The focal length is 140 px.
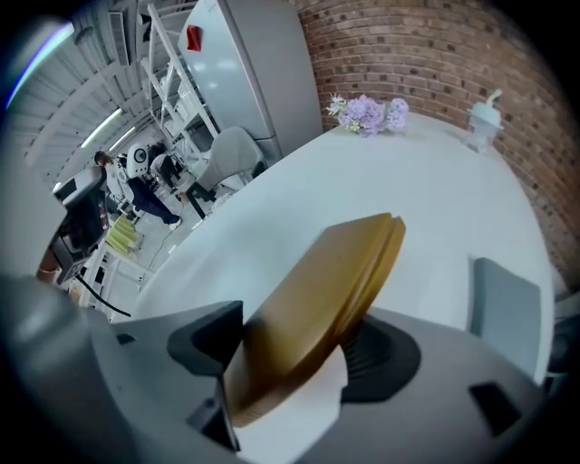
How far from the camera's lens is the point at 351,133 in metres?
0.31

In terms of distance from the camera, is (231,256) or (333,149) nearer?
(231,256)

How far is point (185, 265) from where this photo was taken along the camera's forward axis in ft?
0.60

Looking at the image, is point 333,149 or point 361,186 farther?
point 333,149

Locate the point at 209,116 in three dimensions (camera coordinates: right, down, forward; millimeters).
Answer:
(-595, -866, 740)

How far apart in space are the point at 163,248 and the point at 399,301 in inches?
101.50

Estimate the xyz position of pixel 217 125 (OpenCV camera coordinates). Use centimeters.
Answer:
(-55.5, -81.8, 80.4)

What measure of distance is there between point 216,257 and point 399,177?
30.5 centimetres

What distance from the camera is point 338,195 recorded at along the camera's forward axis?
0.19 metres

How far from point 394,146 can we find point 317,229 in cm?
28.4

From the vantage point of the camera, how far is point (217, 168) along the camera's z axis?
2.689ft

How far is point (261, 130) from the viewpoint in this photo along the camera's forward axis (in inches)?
24.39

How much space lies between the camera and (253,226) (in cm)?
19.3

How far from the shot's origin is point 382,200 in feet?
0.53

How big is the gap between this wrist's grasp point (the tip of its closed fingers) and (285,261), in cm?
4.8

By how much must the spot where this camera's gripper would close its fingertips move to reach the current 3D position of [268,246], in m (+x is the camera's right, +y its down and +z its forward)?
(-0.020, -0.037, 0.059)

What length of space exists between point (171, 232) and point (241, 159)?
1952 millimetres

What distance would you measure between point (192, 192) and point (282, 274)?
93.4 cm

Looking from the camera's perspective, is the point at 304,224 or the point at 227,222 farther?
the point at 227,222

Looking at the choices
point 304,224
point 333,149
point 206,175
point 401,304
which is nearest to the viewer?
point 401,304

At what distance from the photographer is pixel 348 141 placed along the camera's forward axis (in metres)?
0.28

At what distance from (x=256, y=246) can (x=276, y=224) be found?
0.132 feet

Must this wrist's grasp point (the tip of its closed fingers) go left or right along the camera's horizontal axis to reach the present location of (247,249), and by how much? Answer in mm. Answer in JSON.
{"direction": "left", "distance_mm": 48}

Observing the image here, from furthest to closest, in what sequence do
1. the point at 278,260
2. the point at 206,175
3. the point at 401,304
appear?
the point at 206,175 > the point at 278,260 > the point at 401,304

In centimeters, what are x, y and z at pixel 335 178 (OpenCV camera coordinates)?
(7.4, -9.1, 21.0)

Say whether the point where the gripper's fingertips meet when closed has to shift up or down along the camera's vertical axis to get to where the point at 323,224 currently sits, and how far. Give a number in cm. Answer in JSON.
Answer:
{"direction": "up", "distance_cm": 6.5}

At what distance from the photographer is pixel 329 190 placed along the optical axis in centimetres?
19.6
